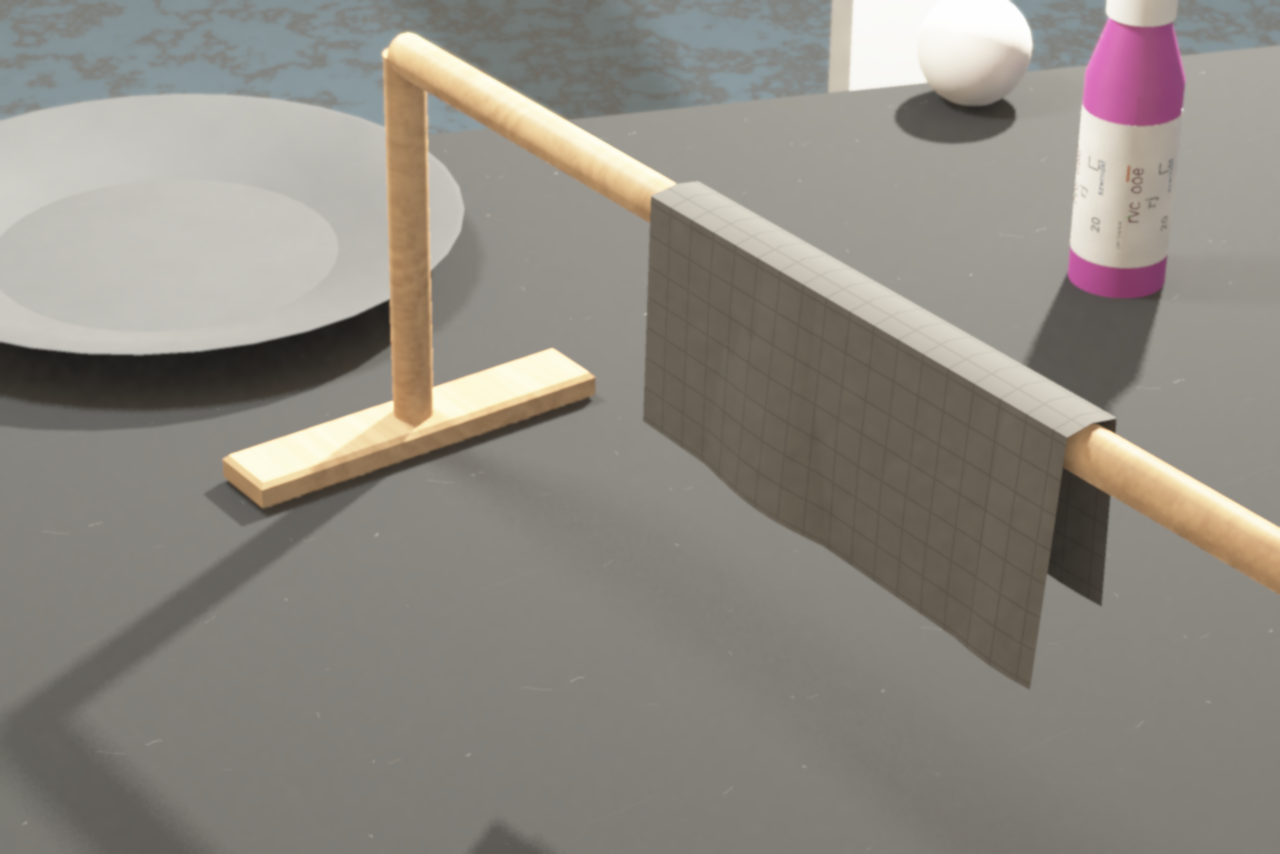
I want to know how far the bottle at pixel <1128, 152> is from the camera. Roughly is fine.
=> Approx. 1.4 meters.
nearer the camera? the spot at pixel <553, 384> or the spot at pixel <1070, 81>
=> The spot at pixel <553, 384>.
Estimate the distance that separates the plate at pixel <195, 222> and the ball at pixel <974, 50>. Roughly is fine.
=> Approx. 0.4 meters.
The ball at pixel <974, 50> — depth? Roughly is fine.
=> Approx. 1.6 meters.
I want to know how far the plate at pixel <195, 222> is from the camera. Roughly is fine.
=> Approx. 1.5 meters.
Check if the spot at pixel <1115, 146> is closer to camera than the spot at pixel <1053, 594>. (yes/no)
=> No.
